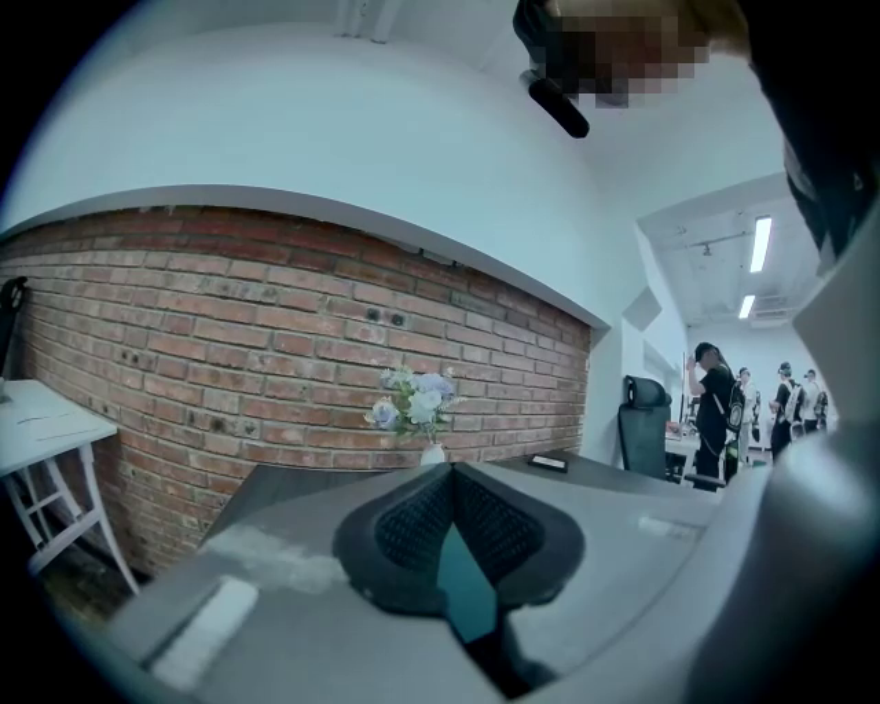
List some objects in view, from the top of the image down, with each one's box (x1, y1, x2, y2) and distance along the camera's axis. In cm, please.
purple white flower bouquet: [364, 366, 461, 444]; 41.3 cm
white flower vase: [421, 443, 446, 466]; 47.8 cm
small black box: [527, 455, 568, 473]; 70.2 cm

